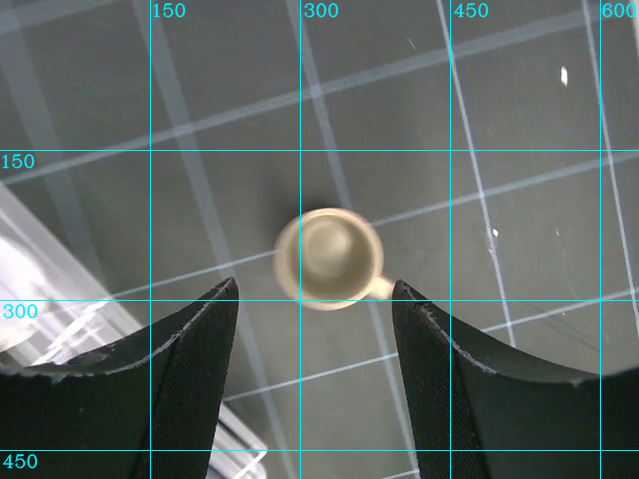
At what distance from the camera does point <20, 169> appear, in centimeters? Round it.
30cm
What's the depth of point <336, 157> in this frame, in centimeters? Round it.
30cm
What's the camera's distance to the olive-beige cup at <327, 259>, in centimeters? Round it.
30cm
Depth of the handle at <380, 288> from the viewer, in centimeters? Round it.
26cm
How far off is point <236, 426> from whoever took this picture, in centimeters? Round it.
32cm
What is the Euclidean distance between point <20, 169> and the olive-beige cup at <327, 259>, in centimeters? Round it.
25cm
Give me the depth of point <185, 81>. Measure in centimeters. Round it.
29cm
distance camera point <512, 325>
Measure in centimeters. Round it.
32cm
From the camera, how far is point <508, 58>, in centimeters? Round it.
29cm
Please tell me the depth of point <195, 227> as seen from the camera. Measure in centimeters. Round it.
30cm
